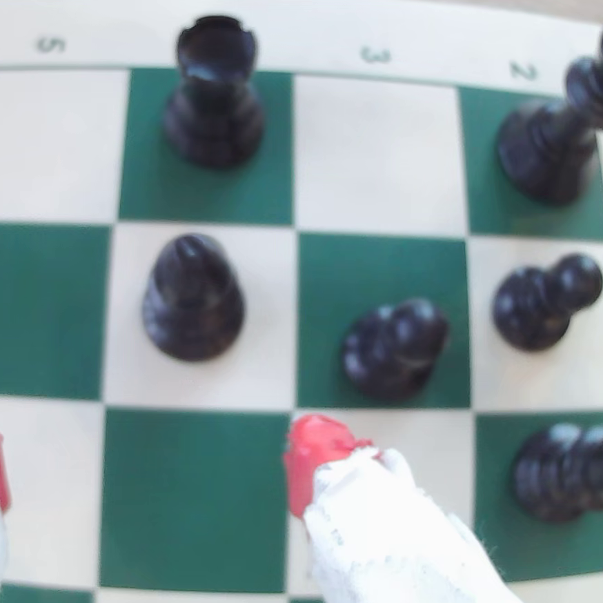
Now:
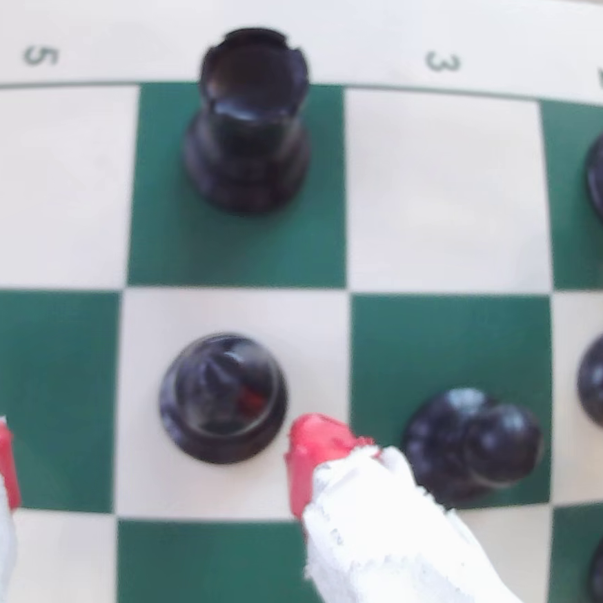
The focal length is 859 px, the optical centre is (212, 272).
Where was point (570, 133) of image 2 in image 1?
[484, 112]
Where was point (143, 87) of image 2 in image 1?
[132, 71]
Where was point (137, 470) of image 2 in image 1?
[123, 368]
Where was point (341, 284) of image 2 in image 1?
[290, 223]
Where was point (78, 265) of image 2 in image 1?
[78, 205]
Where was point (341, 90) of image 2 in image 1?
[292, 76]
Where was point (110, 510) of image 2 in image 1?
[99, 398]
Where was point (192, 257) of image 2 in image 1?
[170, 201]
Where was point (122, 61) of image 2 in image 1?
[116, 50]
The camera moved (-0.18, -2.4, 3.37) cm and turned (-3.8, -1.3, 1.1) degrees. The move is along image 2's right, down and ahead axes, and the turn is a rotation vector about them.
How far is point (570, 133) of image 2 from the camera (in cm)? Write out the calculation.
Same point in image 1: (484, 112)
Lens distortion: too large to triangulate
Estimated depth: about 14.8 cm
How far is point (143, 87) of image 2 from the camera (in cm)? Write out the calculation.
Same point in image 1: (132, 71)
Lens distortion: too large to triangulate
Estimated depth: about 15.0 cm
